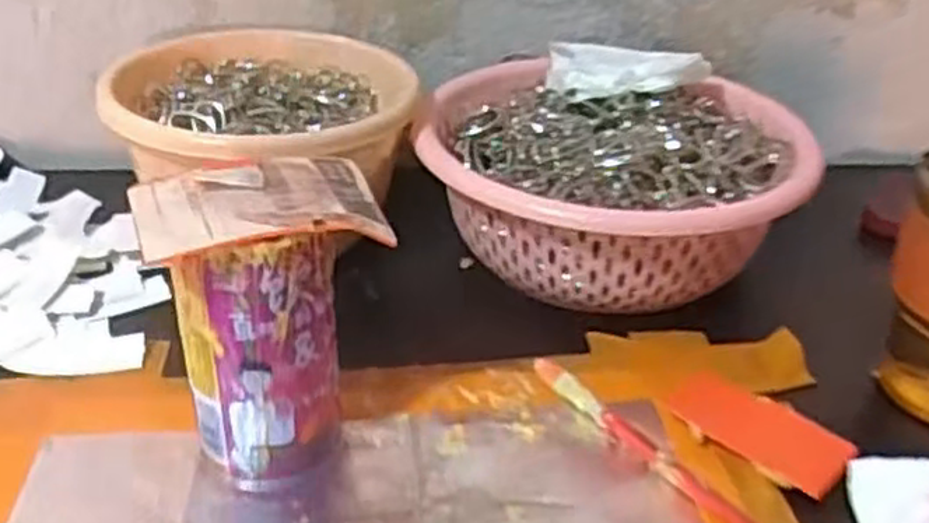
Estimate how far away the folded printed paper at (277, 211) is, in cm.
38.1
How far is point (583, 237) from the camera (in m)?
0.52
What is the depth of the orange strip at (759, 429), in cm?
45.3
